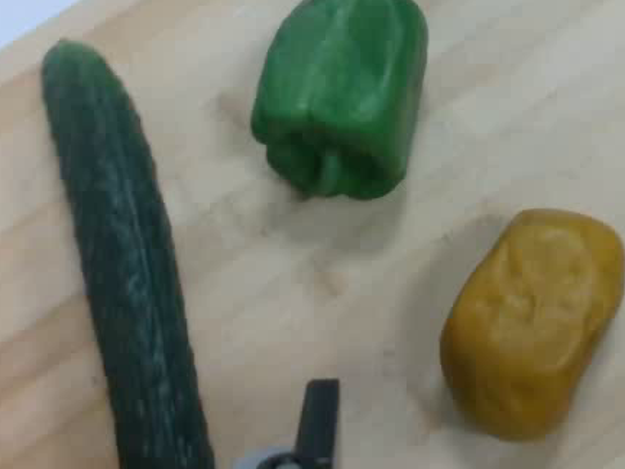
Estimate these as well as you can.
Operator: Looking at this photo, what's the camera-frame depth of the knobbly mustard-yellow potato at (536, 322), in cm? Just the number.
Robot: 32.7
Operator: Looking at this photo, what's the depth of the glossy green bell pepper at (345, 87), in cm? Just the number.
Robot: 35.0
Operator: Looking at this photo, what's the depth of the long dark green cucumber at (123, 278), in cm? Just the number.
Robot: 36.3
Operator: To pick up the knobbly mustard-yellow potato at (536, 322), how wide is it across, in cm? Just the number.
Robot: 5.5
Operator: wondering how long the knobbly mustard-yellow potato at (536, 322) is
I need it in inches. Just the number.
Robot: 3.7
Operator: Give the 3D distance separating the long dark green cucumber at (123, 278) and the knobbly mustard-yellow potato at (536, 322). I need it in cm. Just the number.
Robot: 16.9
